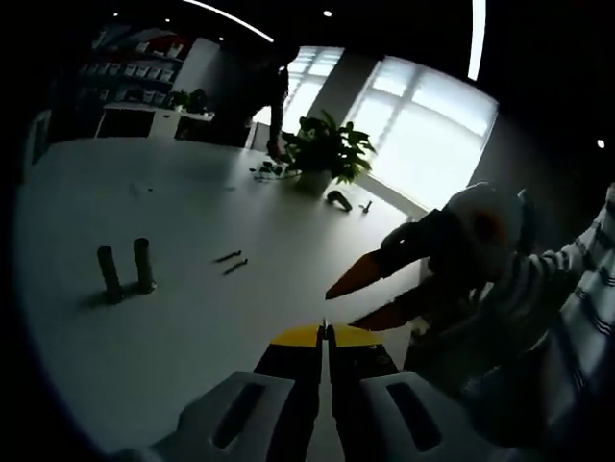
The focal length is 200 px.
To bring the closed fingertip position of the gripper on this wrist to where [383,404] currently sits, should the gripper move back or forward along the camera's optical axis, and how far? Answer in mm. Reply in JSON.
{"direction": "back", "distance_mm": 72}

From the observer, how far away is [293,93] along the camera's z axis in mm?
2879

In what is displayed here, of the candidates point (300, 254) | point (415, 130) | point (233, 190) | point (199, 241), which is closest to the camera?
point (199, 241)

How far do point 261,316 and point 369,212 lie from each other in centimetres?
92.7

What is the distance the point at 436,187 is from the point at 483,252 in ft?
7.739

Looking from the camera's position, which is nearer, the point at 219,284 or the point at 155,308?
the point at 155,308

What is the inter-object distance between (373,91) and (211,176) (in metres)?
2.656

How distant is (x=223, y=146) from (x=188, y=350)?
1096 millimetres

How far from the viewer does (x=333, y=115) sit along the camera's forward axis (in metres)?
2.491

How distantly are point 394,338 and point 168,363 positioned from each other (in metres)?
0.331

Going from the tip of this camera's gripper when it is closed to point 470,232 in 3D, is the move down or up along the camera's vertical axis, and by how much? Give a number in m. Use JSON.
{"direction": "up", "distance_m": 0.061}

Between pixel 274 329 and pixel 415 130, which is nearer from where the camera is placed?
pixel 274 329

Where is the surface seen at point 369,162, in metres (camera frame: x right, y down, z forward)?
(0.600, -0.935, 2.429)

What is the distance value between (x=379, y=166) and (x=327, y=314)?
2.409 metres

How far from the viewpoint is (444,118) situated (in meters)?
1.849

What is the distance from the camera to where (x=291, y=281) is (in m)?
0.328

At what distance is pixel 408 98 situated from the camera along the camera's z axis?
2010 mm

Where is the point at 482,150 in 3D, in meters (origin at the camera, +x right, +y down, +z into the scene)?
(1.852, -0.983, 1.657)

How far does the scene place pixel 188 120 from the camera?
8.555 feet

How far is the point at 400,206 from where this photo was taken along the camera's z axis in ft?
7.589

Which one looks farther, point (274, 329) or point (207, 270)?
point (207, 270)

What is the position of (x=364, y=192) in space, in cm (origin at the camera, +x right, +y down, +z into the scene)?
(37.6, -38.9, 175.7)

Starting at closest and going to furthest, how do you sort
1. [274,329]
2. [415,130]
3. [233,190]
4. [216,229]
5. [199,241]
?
[274,329], [199,241], [216,229], [233,190], [415,130]

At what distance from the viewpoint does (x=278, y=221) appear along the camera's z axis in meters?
0.494

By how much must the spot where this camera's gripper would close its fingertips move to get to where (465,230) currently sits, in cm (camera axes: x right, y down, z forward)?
(11.3, -6.3, 2.1)

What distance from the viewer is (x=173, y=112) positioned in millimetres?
1712

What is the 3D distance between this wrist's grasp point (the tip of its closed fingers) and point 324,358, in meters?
0.144
